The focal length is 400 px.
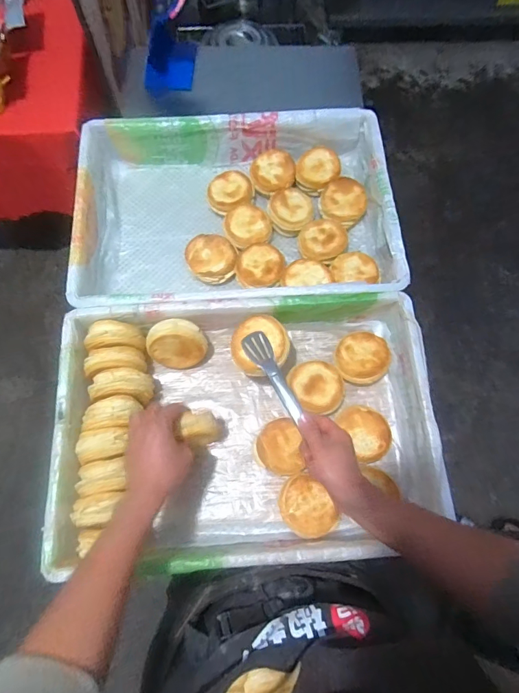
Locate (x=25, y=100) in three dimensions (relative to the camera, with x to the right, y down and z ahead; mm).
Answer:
(-638, -670, 1080)

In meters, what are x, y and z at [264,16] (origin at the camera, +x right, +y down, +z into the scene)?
(0.025, -1.574, 1.888)

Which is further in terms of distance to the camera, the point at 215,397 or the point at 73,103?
the point at 73,103

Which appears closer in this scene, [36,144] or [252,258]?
[252,258]

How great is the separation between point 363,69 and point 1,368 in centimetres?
254.0

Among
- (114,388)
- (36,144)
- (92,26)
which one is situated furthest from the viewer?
(36,144)

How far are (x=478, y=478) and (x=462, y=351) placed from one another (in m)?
0.501

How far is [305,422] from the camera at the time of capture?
59.3 cm

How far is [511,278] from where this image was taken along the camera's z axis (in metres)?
1.641

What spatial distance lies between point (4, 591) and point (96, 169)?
1413 millimetres

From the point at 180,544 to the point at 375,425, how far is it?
38.9 centimetres

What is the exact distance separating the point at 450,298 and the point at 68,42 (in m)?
1.616

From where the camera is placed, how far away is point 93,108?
3.699 feet

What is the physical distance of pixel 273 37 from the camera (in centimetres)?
165.3

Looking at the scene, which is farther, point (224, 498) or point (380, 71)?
point (380, 71)

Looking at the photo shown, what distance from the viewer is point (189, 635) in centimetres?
43.9

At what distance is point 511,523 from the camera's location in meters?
1.326

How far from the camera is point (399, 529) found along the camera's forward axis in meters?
0.492

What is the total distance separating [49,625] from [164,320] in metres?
0.441

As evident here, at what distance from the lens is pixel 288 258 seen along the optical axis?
2.797ft

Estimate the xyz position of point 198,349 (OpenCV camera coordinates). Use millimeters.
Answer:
(-109, 6, 713)

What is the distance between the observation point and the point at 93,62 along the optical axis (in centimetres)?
106.7

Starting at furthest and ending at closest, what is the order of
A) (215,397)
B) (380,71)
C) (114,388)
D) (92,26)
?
1. (380,71)
2. (92,26)
3. (215,397)
4. (114,388)
